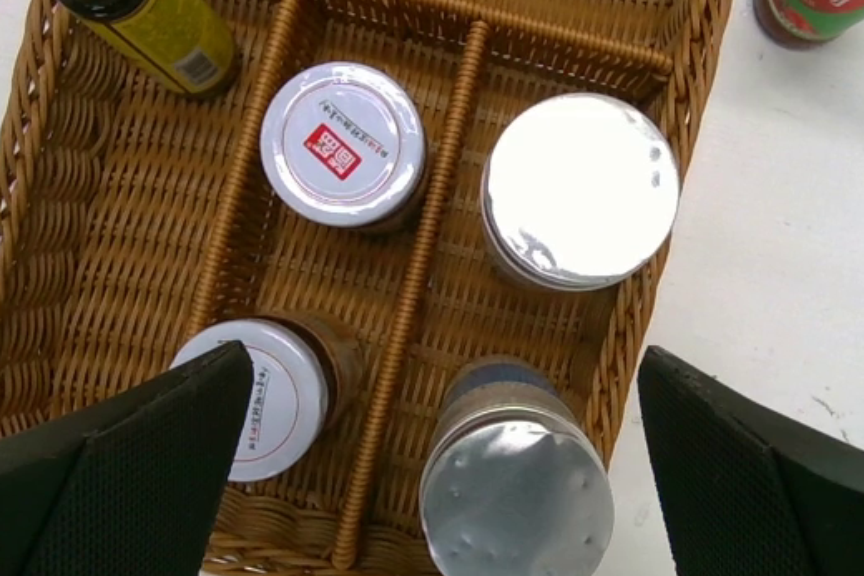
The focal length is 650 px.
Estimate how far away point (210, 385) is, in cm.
12.8
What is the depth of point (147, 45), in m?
0.256
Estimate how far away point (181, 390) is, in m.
0.116
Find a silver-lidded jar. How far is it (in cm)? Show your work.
Location: (515, 503)
Edge pixels: (429, 458), (613, 520)
Size in the image = sqrt((613 - 429)^2 + (520 - 458)^2) = 194 px
Actual size: about 5.7 cm
Distance = focal length * actual size / size in the image = 650 * 5.7 / 194 = 19.1 cm
